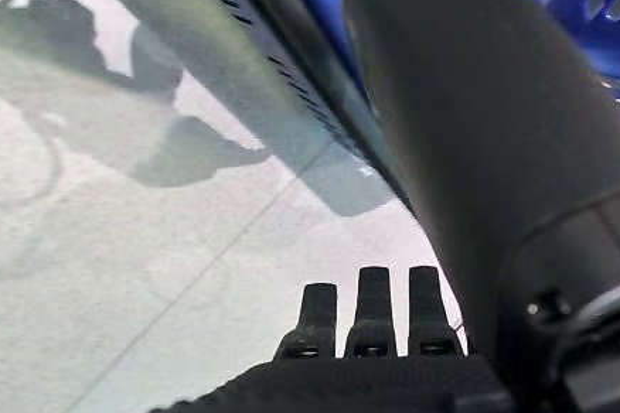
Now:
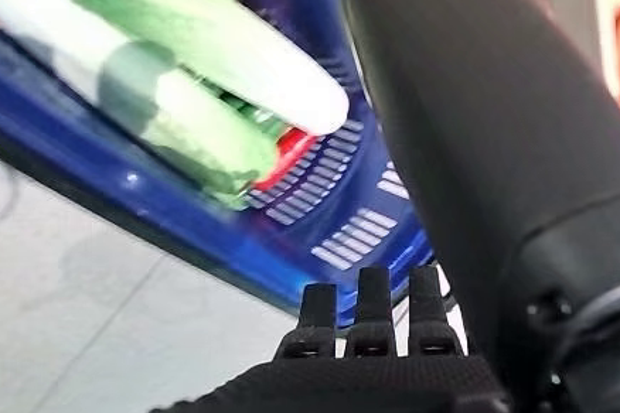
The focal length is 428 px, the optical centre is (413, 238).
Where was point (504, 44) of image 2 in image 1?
moved
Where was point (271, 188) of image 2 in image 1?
hidden
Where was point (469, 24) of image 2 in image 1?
moved
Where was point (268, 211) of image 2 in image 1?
hidden
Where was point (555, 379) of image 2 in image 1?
on the gripper
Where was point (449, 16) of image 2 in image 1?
moved
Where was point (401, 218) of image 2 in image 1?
hidden
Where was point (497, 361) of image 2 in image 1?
on the gripper
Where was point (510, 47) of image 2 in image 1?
moved
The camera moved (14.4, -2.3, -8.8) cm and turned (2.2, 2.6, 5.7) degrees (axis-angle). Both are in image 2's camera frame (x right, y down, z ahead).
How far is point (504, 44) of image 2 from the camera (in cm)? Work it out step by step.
In image 1: it moved, so can't triangulate
Depth by eye ≈ 6.8 cm
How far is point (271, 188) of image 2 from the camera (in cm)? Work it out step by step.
In image 1: hidden, so can't triangulate
Depth by eye ≈ 55.7 cm
